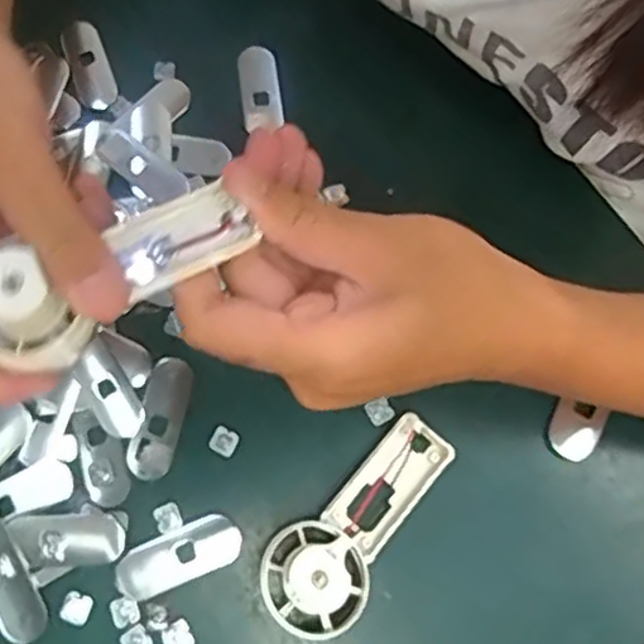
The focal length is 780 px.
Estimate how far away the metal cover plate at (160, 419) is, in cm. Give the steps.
Opposite edges: (176, 357), (141, 481)
Physical span ≈ 5.3 cm
Span in the image = √((176 - 141)² + (481 - 357)²) = 129 px
Distance = focal length · physical span / span in the image = 780 · 5.3 / 129 = 32.0 cm
